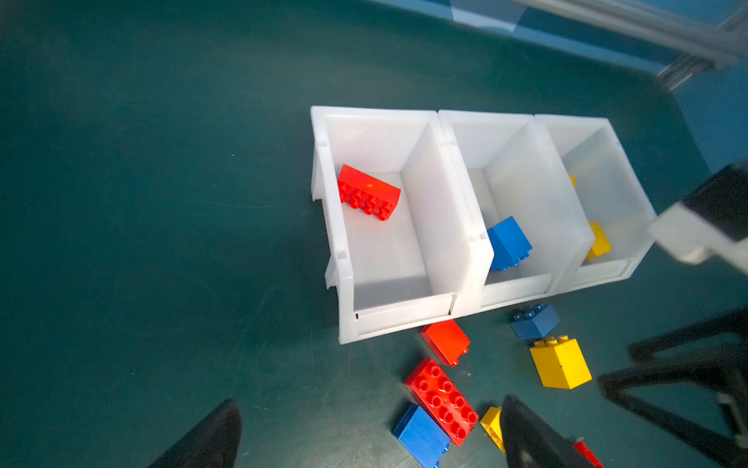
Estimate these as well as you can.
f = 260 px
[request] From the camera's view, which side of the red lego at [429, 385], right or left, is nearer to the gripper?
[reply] Left.
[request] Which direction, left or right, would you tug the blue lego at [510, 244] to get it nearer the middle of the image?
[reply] Left.
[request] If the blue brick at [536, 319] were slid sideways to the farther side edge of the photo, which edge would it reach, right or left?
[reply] Left.
